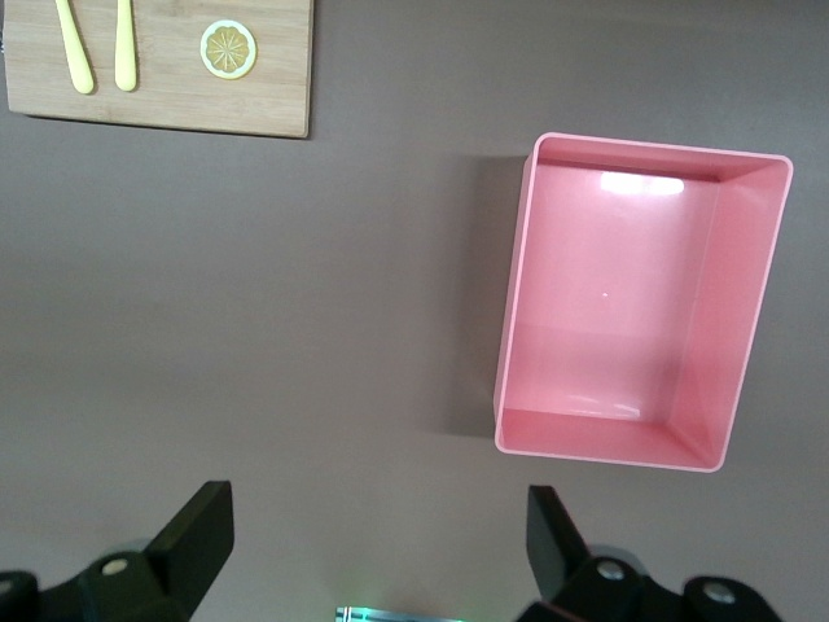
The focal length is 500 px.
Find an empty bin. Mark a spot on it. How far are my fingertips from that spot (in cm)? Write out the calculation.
Where the fingertips would meet: at (384, 495), depth ≈ 16.4 cm
Empty bin: at (621, 434), depth ≈ 57.5 cm
Ahead = object depth - fingertip depth = 57.5 - 16.4 = 41.1 cm
Right of the fingertips ≈ 24.5 cm
Down from the fingertips ≈ 8.0 cm
Distance = sqrt(ahead^2 + right^2 + down^2) = sqrt(41.1^2 + 24.5^2 + 8.0^2) = 48.5 cm
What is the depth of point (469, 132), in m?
0.557
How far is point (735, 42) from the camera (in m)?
0.530
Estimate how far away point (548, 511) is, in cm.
12.9
